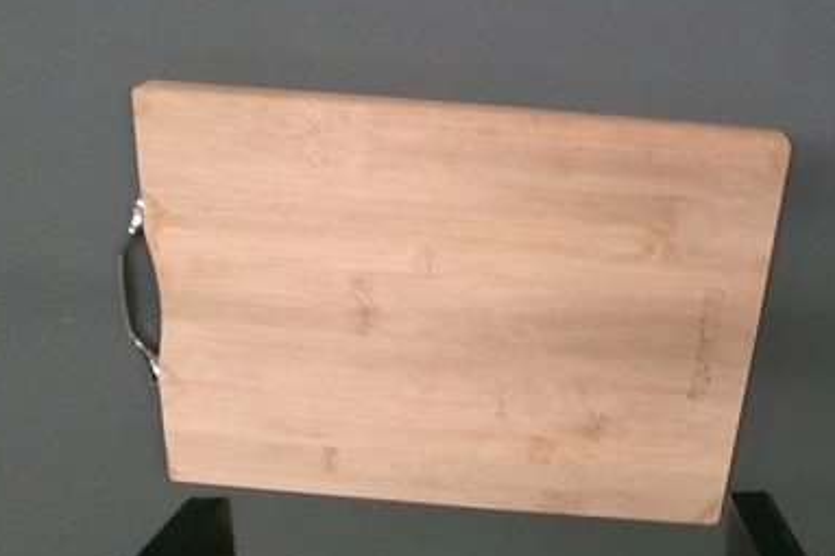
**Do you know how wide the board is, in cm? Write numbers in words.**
Thirty-three centimetres

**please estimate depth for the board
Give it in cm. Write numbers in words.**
Forty-six centimetres

